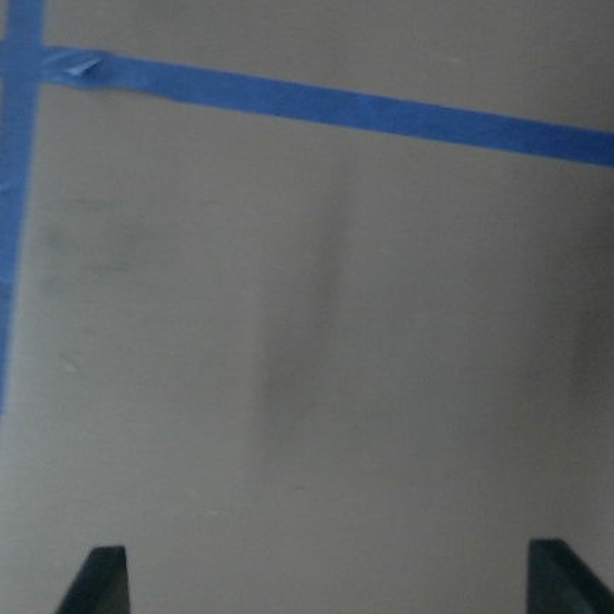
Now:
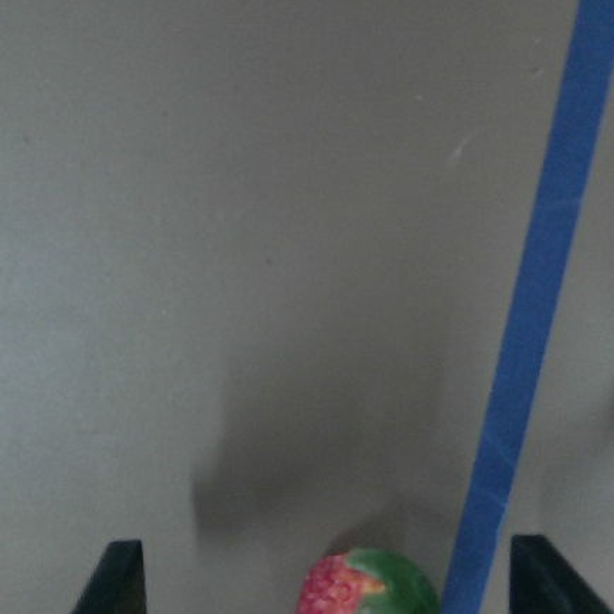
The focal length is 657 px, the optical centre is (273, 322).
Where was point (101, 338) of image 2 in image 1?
[429, 492]
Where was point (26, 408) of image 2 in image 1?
[371, 544]
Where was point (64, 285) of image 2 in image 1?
[408, 457]
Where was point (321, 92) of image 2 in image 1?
[586, 329]
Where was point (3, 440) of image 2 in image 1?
[352, 568]
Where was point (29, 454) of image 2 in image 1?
[369, 577]
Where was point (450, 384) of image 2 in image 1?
out of view
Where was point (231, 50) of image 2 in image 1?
[532, 305]
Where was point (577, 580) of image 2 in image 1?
on the gripper
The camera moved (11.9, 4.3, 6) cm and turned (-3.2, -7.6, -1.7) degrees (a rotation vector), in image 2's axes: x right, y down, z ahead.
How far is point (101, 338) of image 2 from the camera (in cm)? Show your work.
Same point in image 1: (429, 492)
Lens distortion: small
Corrected for the turn = (429, 492) rotated by (3.2, 7.6, 1.7) degrees = (517, 465)
Shift in x = 517 - 101 = 416 px
Pixels from centre = 517 - 273 = 244 px
Depth = (focal length * move right - pixels from centre * move ahead) / shift = (657 * 11.9 - 244 * 6) / 416 = (7818.3 - 1464) / 416 = 6354.3 / 416 = 15.3 cm
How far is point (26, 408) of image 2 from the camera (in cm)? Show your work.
Same point in image 1: (371, 544)
Lens distortion: small
Corrected for the turn = (371, 544) rotated by (3.2, 7.6, 1.7) degrees = (454, 514)
Shift in x = 454 - 26 = 428 px
Pixels from centre = 454 - 273 = 181 px
Depth = (focal length * move right - pixels from centre * move ahead) / shift = (657 * 11.9 - 181 * 6) / 428 = (7818.3 - 1086) / 428 = 6732.3 / 428 = 15.7 cm
